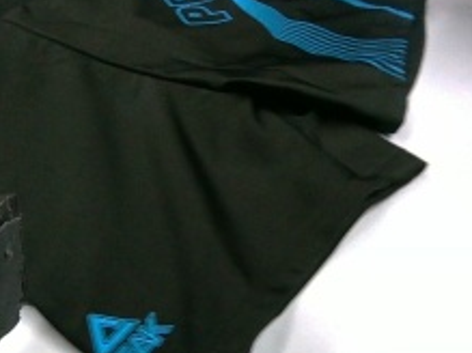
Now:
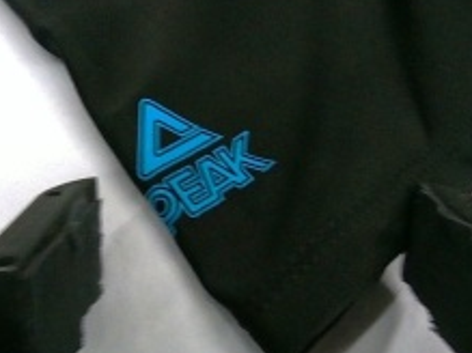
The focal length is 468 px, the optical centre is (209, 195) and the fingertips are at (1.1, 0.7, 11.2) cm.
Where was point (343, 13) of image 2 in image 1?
[193, 228]
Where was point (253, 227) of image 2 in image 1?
out of view
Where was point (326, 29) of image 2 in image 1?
[186, 240]
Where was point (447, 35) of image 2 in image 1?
[253, 221]
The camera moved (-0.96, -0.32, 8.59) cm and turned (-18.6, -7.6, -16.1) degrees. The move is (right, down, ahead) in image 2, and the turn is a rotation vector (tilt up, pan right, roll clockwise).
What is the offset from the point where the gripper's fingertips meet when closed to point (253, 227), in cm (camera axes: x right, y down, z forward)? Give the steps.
Same point in image 1: out of view, so can't triangulate
Depth ≈ 9.4 cm
Right of the camera = (x − centre x) × depth / focal length = (253 − 209) × 9.4 / 468 = 0.9 cm
Down from the camera = (y − centre y) × depth / focal length = (227 − 195) × 9.4 / 468 = 0.6 cm
Offset = (right, down, depth) − fingertips = (0.9, 0.6, 9.4) − (1.1, 0.7, 11.2) = (-0.2, -0.1, -1.8) cm
Would the fingertips close on that exact spot? yes
